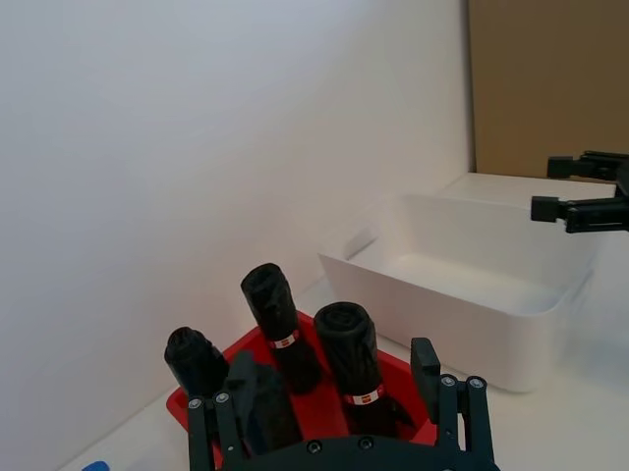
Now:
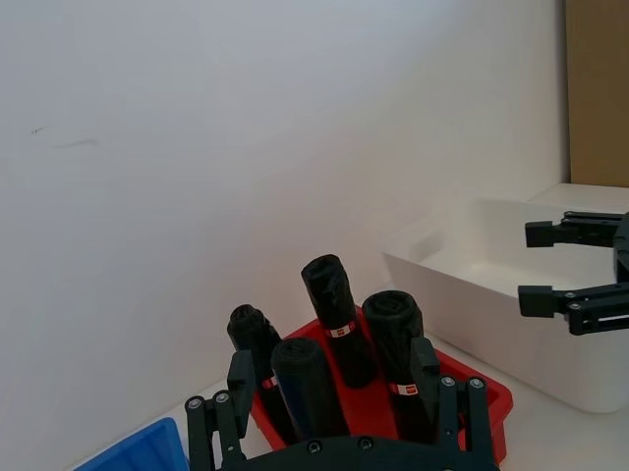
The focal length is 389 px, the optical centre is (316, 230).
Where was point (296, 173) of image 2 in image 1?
[223, 174]
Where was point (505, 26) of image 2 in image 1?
[419, 25]
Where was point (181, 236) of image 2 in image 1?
[96, 253]
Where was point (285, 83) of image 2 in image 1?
[207, 78]
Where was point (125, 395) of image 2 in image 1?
[37, 441]
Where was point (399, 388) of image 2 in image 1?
[354, 398]
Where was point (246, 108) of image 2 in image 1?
[164, 105]
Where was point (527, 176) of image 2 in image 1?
[440, 167]
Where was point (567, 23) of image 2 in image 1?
[470, 24]
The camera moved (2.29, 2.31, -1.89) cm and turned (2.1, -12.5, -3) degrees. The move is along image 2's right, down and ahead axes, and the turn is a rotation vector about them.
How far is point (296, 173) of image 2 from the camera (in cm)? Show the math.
Same point in image 1: (223, 174)
Lens distortion: small
Corrected for the turn = (223, 174) rotated by (-2.1, 12.5, 3) degrees = (312, 187)
Disparity in x = 312 - 296 = 16 px
Pixels from centre = 312 - 316 = -4 px
Depth = (focal length * move right - pixels from centre * move ahead) / disparity = (389 * 2.29 - (-4) * (-1.89)) / 16 = (890.81 - 7.56) / 16 = 883.25 / 16 = 55.2 cm
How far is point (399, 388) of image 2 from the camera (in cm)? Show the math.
Same point in image 1: (354, 398)
Lens distortion: small
Corrected for the turn = (354, 398) rotated by (-2.1, 12.5, 3) degrees = (434, 427)
Disparity in y = 427 - 388 = 39 px
Pixels from centre = 427 - 230 = 197 px
Depth = (focal length * move down - pixels from centre * move ahead) / disparity = (389 * 2.31 - 197 * (-1.89)) / 39 = (898.59 - (-372.33)) / 39 = 1270.92 / 39 = 32.6 cm
